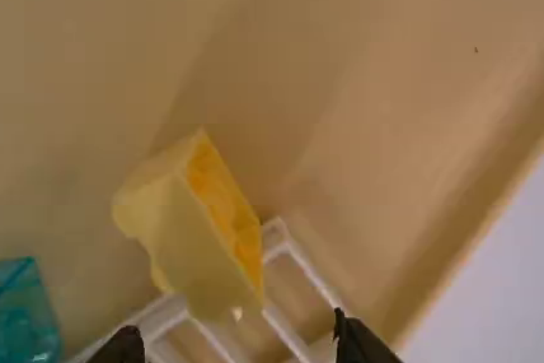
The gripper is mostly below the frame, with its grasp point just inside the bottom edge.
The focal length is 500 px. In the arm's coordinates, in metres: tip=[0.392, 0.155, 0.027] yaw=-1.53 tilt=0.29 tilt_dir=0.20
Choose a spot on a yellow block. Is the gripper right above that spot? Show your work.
Yellow block: pixel (191, 222)
Going straight down, the gripper lands at: (247, 267)
Error right in the picture ≈ -0.009 m
Error up in the picture ≈ 0.025 m
Picture right, in the arm's axes = (cos(yaw), sin(yaw)) = (cos(-1.53), sin(-1.53)) = (0.041, -0.999)
Picture up, in the arm's axes = (-sin(yaw), cos(yaw)) = (0.999, 0.041)
Move = error right × picture right + error up × picture up = -0.009 × (0.041, -0.999) + 0.025 × (0.999, 0.041) = (0.025, 0.010) m
Target = tip + move = (0.392, 0.155) + (0.025, 0.010) = (0.417, 0.165) m
Distance to move = √(0.025² + 0.010²) = 0.027 m
Lined up (within 0.02 m)? 0.027 ≥ 0.02, so no
